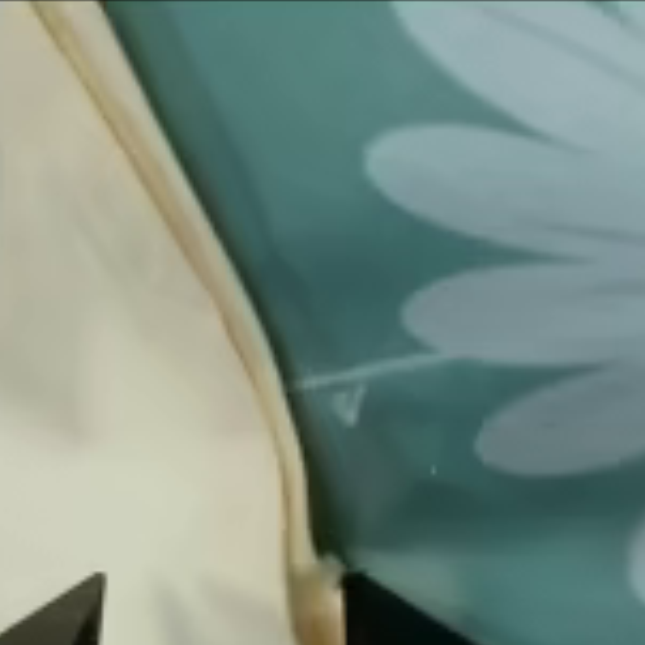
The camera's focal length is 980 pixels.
How far is the spot at pixel (61, 638) from where the picture was taken? Answer in m. No need to be exact.
Answer: ~0.15 m.
Please verify whether the lens is less than 0.2 m from the spot at pixel (335, 412). Answer yes or no.
Answer: Yes.
Camera-to-spot at pixel (437, 147) range? Answer in m. No need to be exact.
Answer: ~0.13 m.
How far is the spot at pixel (450, 356) to the spot at pixel (527, 207)? Answer in m. No need to be exact.
Answer: ~0.03 m.
Is the spot at pixel (117, 27) more than 0.3 m from where the picture was taken? Answer yes or no.
Answer: No.
How far away from the viewer does the spot at pixel (472, 284) sit? Answer in m. No need to be exact.
Answer: ~0.14 m.
distance camera the spot at pixel (450, 356)
Answer in m. No need to be exact.
Answer: ~0.15 m.
what depth is the spot at pixel (527, 207) at
Answer in m. No need to be exact.
Answer: ~0.13 m.
